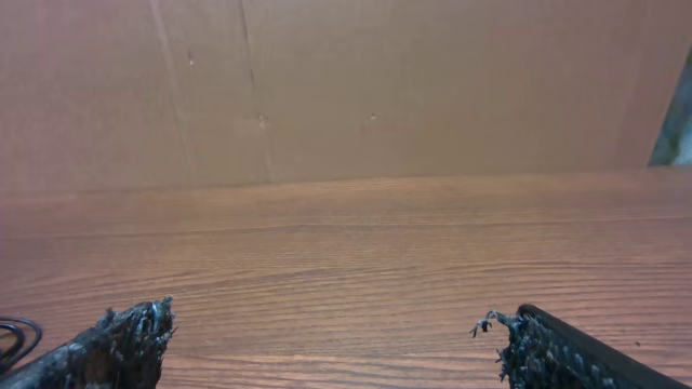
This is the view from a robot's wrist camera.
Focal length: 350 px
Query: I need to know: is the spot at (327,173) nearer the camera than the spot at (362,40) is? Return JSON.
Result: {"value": false}
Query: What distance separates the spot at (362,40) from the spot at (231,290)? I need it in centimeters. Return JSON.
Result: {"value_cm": 40.9}
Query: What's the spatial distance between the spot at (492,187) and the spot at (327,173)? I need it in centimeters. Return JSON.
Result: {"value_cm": 28.3}
